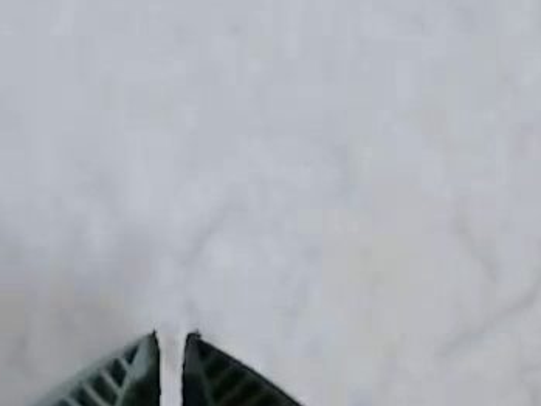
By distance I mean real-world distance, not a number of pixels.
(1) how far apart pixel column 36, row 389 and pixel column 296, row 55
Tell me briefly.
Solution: About 9.1 cm apart.
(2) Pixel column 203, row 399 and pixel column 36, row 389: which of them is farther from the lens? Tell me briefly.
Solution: Pixel column 36, row 389 is the more distant one.
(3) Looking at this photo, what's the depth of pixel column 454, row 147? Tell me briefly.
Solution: It's about 15.7 cm away.
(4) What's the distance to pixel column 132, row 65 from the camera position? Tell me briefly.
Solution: About 15.2 cm from the camera.
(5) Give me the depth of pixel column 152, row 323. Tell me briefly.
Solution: Somewhere near 14.4 cm.
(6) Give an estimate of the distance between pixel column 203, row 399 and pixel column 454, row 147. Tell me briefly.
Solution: 8.1 cm or so.
